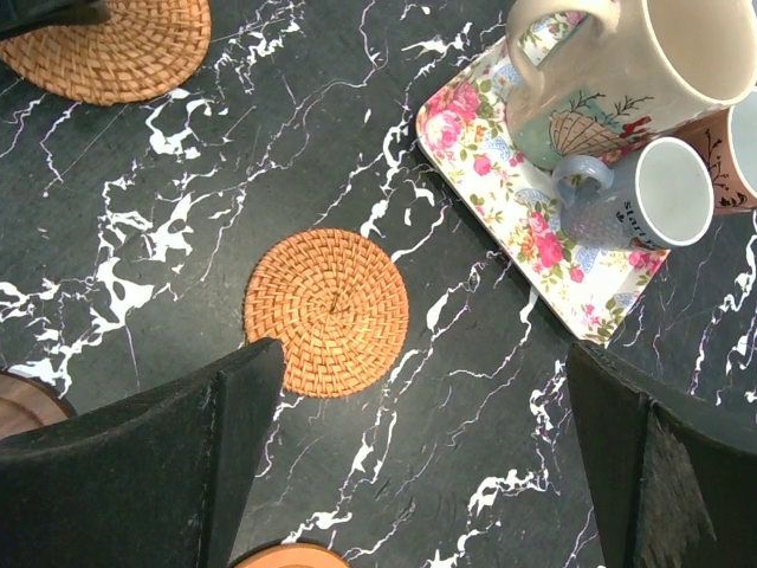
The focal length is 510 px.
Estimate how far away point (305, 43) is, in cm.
31.3
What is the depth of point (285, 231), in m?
0.30
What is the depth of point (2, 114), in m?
0.24
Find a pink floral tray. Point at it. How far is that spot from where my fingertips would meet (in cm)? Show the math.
Where the fingertips would meet: at (421, 350), depth ≈ 14.9 cm
Pink floral tray: at (588, 281), depth ≈ 39.4 cm
Forward = object depth - fingertip depth = 39.4 - 14.9 = 24.5 cm
Right of the fingertips ≈ 11.6 cm
Down from the fingertips ≈ -2.4 cm
Total distance = sqrt(forward^2 + right^2 + down^2) = sqrt(24.5^2 + 11.6^2 + (-2.4)^2) = 27.2 cm
